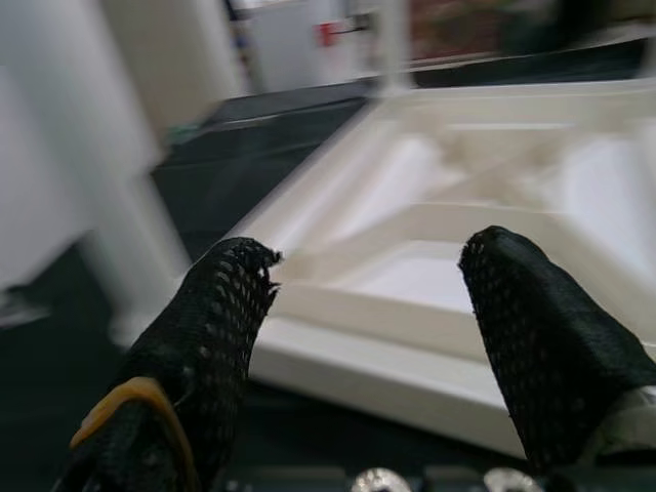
Between the spot at pixel (475, 243) and the spot at pixel (212, 446), which is further from where the shot was taken?
[A] the spot at pixel (475, 243) [B] the spot at pixel (212, 446)
Answer:
A
The spot at pixel (580, 23) is how far from the camera?
[A] 138.5 centimeters [B] 87.4 centimeters
Answer:
B
whether the spot at pixel (381, 406) is farther from the viewer than the spot at pixel (489, 285)
[A] No [B] Yes
Answer:
B
The spot at pixel (460, 25) — depth?
[A] 86.6 centimeters [B] 44.0 centimeters
Answer:
A
Now find how far the spot at pixel (580, 23) is from the spot at pixel (212, 446).
[A] 109.8 centimeters [B] 70.2 centimeters
Answer:
A
In this picture, how far from the camera is the spot at pixel (212, 350)?
[A] 11.1 centimeters [B] 19.0 centimeters [C] 3.8 centimeters [D] 6.5 centimeters
Answer:
D
In three-dimensional space, how far apart are the spot at pixel (475, 243) and the spot at pixel (489, 285)?
Answer:
1.2 centimeters
